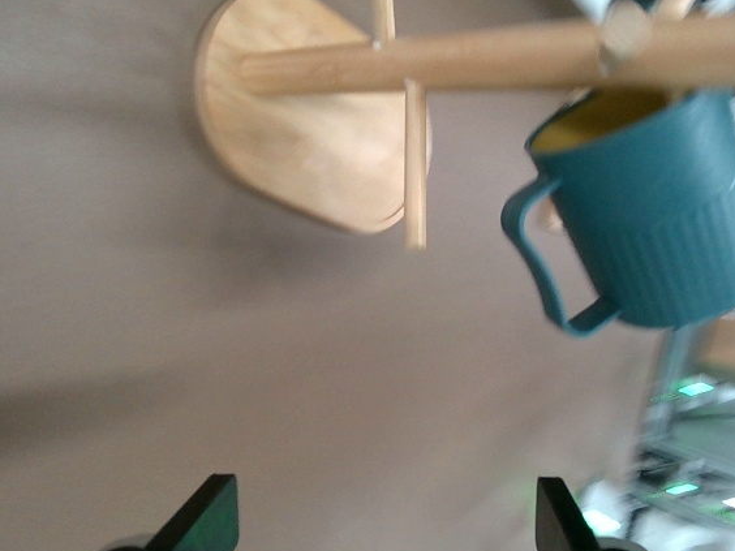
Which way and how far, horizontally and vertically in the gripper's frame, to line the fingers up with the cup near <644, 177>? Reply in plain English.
To line the gripper up with the cup near <644, 177> in its own frame, it should move 9.2 cm right and 10.3 cm up.

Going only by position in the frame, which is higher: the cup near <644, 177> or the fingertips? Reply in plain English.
The cup near <644, 177> is higher in the frame.

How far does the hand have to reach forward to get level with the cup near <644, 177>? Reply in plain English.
Projected onto the approach axis, the distance from the fingertips to the cup near <644, 177> comes to 3.0 cm.

